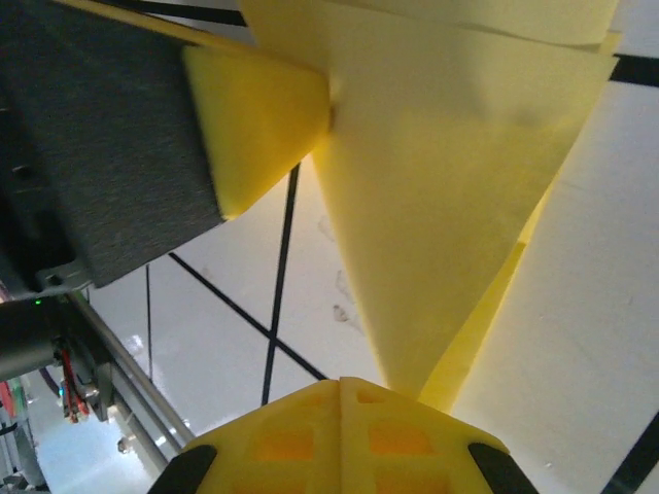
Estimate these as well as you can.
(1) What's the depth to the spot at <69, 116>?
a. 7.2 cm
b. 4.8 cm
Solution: a
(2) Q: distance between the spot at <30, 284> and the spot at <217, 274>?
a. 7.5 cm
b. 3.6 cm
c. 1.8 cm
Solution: a
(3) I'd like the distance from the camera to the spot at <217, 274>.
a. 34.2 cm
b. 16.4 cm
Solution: b
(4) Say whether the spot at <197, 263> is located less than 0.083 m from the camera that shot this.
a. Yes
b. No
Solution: b
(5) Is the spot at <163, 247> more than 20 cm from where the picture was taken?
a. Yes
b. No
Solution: b
